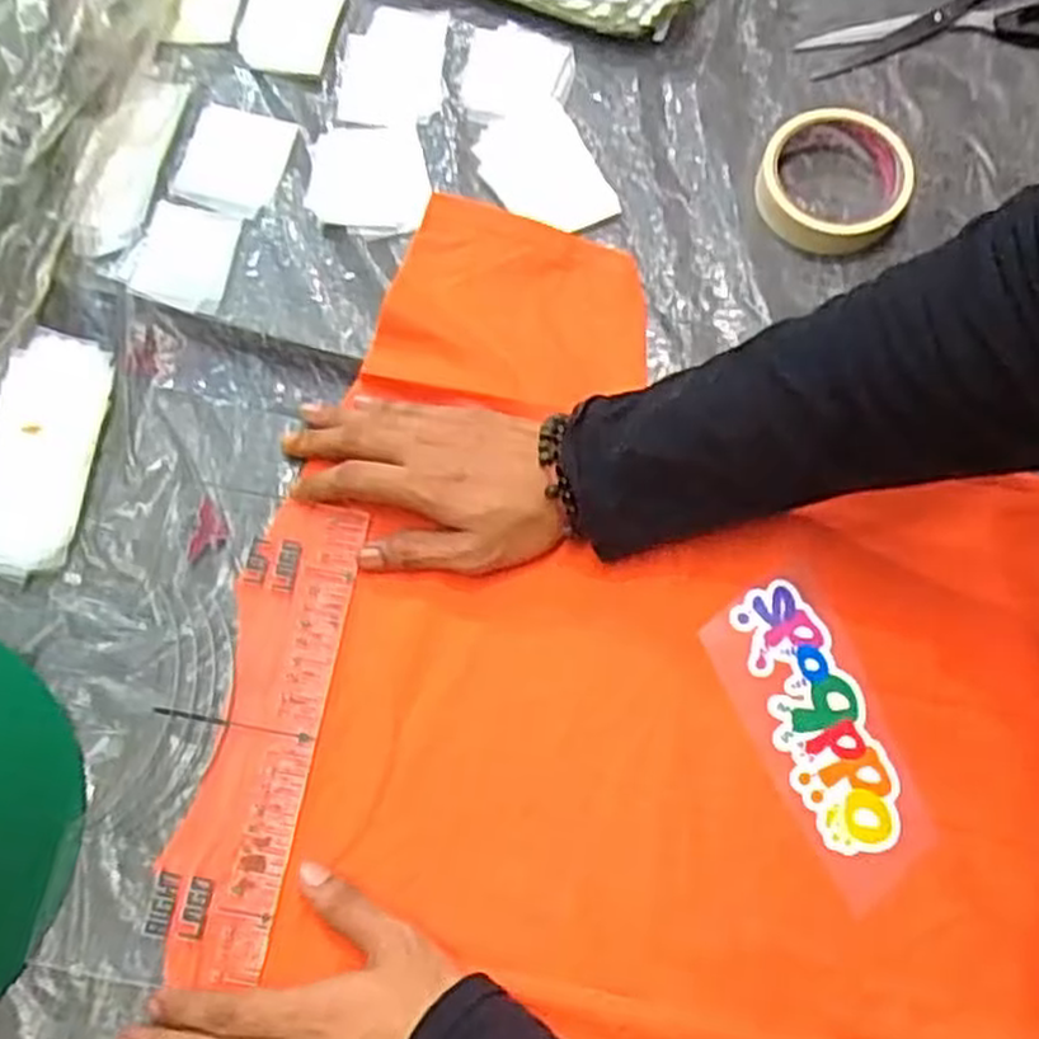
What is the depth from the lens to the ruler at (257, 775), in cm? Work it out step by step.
Edges: (295, 502), (179, 986)
True span across the line of sight ≈ 26.8 cm
Apparent span = √((295 - 179)² + (986 - 502)²) = 498 px
Focal length ≈ 940 px
Depth = focal length · true span / apparent span = 940 · 26.8 / 498 = 50.6 cm
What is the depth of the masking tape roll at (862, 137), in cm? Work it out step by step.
Edges: (754, 181), (916, 181)
True span across the line of sight ≈ 10.2 cm
Apparent span = 916 - 754 = 162 px
Depth = focal length · true span / apparent span = 940 · 10.2 / 162 = 59.2 cm
